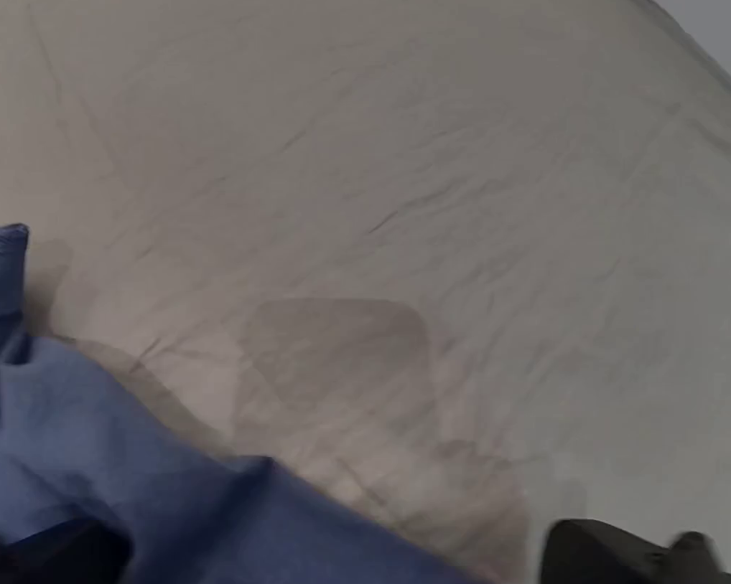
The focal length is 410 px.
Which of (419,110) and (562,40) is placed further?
(562,40)

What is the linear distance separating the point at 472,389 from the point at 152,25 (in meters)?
0.19

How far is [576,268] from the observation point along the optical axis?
0.458ft

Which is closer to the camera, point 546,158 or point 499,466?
point 499,466

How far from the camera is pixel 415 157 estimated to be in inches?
5.43

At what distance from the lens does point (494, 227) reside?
13.5 centimetres

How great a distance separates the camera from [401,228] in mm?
125

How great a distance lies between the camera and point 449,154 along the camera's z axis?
0.14 m

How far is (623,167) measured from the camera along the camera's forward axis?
183mm

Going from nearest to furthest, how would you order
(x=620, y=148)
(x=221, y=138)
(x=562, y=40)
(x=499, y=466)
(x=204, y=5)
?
1. (x=499, y=466)
2. (x=221, y=138)
3. (x=204, y=5)
4. (x=620, y=148)
5. (x=562, y=40)

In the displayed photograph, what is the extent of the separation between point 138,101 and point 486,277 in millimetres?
137

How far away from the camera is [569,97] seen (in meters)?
0.20

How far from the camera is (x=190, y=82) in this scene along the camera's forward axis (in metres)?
0.13

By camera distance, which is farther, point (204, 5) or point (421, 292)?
point (204, 5)

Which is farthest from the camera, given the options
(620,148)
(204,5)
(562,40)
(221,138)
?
(562,40)

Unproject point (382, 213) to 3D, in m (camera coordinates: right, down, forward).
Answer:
(0.005, -0.024, 0.125)

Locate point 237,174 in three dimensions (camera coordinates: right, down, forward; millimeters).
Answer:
(-40, -38, 122)

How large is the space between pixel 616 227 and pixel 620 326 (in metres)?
0.05

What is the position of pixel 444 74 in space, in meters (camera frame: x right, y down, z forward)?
(0.036, -0.098, 0.166)

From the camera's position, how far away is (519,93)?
178 mm

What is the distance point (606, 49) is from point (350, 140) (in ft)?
0.93

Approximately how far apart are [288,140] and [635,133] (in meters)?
0.21

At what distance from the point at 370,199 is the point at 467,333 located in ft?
0.17
